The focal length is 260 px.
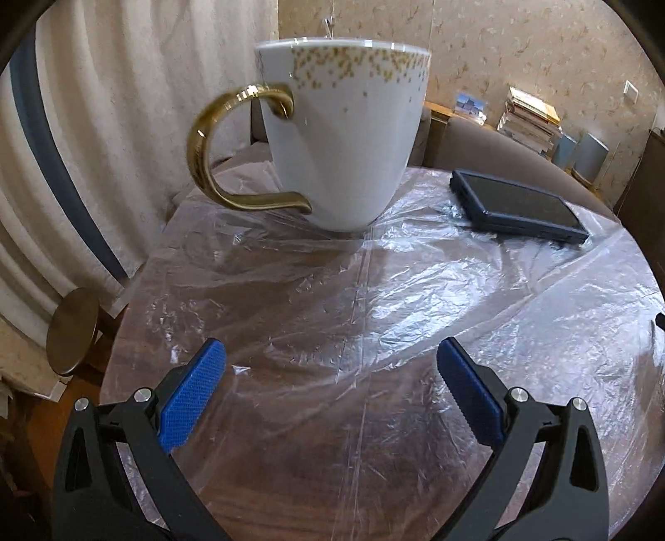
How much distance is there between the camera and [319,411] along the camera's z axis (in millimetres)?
101

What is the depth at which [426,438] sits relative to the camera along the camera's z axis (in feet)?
0.30

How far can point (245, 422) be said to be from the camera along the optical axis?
0.10 metres

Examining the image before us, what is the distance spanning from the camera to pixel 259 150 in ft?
3.93

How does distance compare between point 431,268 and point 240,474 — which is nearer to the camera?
point 240,474

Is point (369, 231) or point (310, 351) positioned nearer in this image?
point (310, 351)

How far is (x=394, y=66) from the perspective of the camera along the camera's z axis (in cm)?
7.5

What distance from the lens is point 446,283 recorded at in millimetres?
142

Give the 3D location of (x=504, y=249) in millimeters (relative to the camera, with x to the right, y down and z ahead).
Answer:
(132, -17, 160)

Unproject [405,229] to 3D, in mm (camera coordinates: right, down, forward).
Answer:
(51, -29, 168)

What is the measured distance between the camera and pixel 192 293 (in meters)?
0.14

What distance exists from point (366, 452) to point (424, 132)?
106.9 centimetres

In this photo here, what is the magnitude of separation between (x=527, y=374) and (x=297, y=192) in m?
0.17

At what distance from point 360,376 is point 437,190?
16.7 cm

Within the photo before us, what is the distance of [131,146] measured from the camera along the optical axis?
0.68 m

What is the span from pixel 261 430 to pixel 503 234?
0.21m

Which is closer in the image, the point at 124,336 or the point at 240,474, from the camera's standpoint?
the point at 240,474

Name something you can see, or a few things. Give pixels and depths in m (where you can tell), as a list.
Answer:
- wooden table (291, 500)
- plastic sheet (374, 312): 0.131 m
